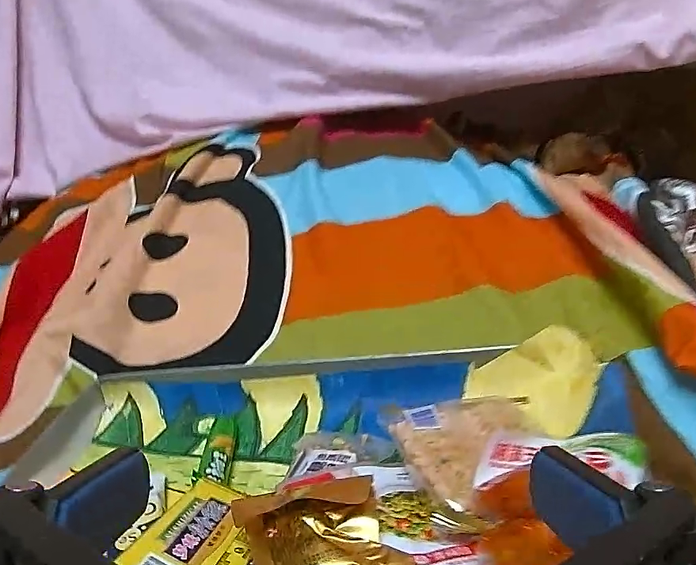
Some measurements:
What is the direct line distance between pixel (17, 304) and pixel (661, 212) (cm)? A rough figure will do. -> ~56 cm.
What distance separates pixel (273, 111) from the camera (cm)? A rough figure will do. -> ~63 cm.
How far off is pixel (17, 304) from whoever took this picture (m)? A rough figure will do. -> ~0.47 m.
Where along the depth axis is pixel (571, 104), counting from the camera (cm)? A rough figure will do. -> ~70 cm.
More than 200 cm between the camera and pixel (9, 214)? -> No.
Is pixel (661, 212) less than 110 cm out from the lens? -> Yes.
